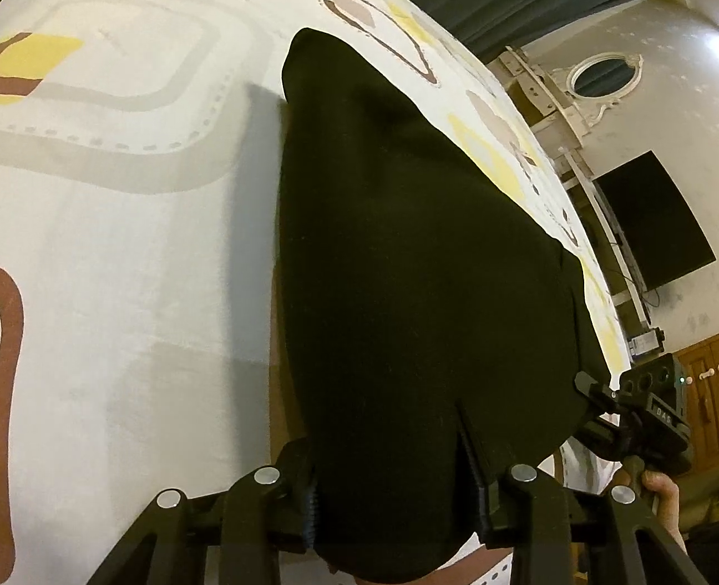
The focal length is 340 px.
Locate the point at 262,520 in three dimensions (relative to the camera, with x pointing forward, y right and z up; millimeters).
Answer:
(56, -21, -45)

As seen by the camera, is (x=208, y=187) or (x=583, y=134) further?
(x=583, y=134)

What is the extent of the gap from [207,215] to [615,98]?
2.992 meters

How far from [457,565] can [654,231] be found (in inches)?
81.19

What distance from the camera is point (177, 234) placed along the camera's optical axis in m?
0.112

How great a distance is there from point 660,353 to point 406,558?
6.855 ft

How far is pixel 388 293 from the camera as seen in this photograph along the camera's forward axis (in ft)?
0.318

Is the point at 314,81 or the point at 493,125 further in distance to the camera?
the point at 493,125

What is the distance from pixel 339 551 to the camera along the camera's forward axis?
7.1cm

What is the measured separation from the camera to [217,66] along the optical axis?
163 mm

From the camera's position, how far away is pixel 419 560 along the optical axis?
70mm

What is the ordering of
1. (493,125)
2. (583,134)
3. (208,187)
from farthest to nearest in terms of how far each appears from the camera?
1. (583,134)
2. (493,125)
3. (208,187)

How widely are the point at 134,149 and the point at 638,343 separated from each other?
2.045 metres

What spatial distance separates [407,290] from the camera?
10.1 cm

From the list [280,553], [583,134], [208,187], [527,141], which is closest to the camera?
[280,553]

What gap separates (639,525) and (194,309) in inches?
5.46

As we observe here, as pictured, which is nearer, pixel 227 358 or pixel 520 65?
pixel 227 358

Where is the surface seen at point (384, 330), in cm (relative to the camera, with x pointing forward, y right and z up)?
(9.2, 0.7, -1.0)

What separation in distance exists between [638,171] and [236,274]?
7.686ft

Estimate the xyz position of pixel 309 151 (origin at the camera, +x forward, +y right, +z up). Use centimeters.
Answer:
(11.9, -1.9, 5.2)

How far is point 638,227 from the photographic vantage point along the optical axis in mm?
1436

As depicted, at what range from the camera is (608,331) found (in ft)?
1.932

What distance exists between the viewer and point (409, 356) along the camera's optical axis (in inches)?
3.55
